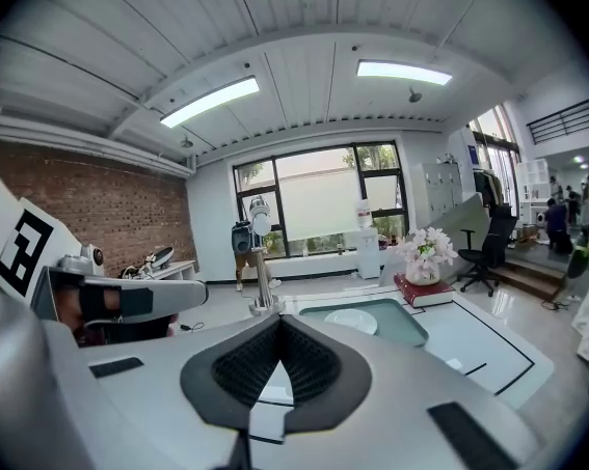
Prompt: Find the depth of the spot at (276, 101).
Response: 1.88 m

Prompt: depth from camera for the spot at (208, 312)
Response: 1.98 m

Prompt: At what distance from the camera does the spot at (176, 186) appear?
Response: 2.77 m

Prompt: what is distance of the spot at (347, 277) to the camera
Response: 2.74 m

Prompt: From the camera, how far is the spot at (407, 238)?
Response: 2.36 m

